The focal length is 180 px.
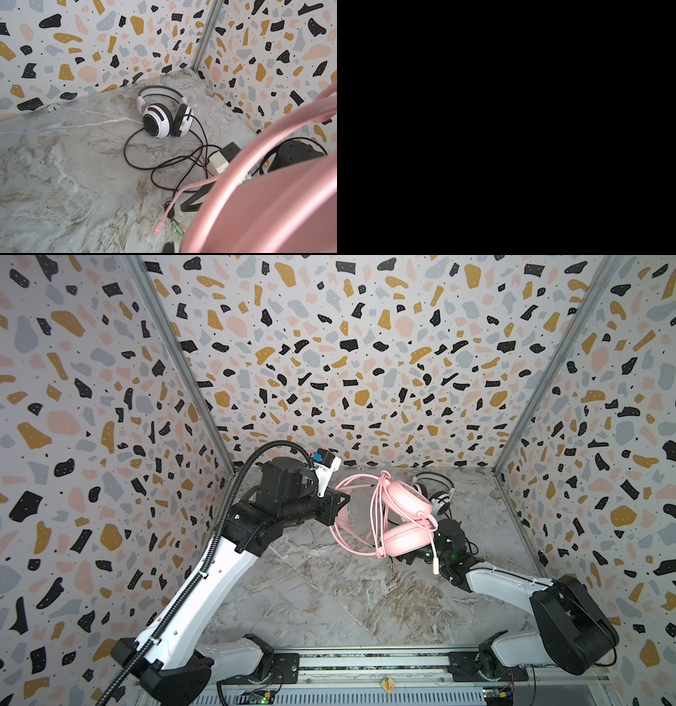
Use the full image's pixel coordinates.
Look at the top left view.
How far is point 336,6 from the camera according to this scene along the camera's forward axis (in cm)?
51.5

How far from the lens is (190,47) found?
84.1 cm

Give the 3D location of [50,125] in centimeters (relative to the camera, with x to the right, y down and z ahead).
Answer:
(-32.1, 0.1, 54.1)

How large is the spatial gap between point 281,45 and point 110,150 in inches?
25.62

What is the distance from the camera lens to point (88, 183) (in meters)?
0.465

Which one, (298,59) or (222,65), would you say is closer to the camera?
(298,59)

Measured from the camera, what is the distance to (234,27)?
0.744 meters

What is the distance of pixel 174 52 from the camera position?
0.800 metres

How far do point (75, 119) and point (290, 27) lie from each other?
72.4cm

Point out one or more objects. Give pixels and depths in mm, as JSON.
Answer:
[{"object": "white-and-black headset", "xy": [162, 119], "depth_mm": 532}]

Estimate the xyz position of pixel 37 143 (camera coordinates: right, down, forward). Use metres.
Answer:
(-0.331, 0.043, 0.501)

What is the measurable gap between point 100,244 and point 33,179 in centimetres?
20.9

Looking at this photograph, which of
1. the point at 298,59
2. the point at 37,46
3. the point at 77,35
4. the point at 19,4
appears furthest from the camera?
the point at 298,59

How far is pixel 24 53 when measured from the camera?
47.9 cm

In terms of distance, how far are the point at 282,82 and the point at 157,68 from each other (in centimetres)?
48.7

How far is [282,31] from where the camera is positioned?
0.625 metres

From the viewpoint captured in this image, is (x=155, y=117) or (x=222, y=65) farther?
(x=222, y=65)

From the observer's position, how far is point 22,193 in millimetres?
421
